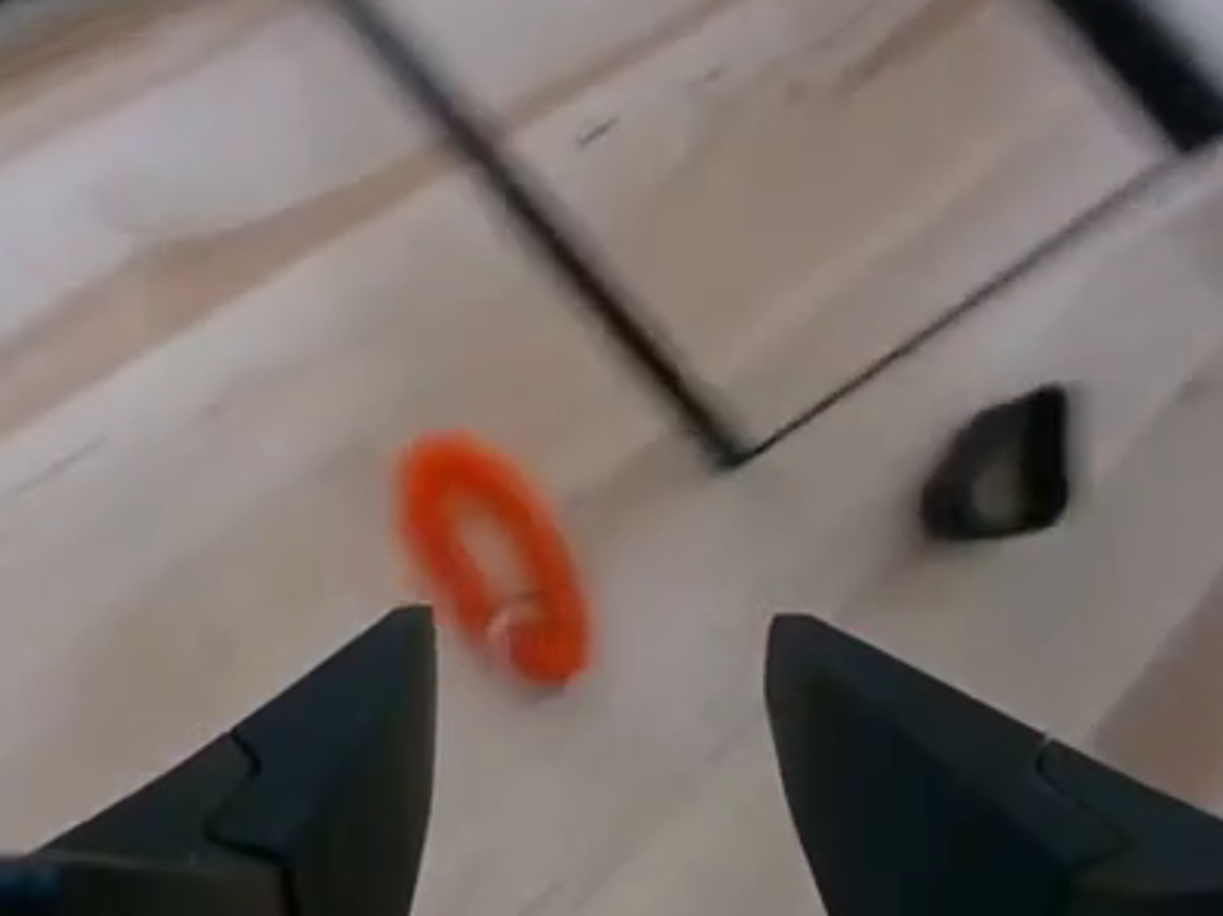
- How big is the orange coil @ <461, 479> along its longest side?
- 6.4 cm
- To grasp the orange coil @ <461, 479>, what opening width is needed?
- 3.2 cm
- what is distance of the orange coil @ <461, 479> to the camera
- 23.6 cm
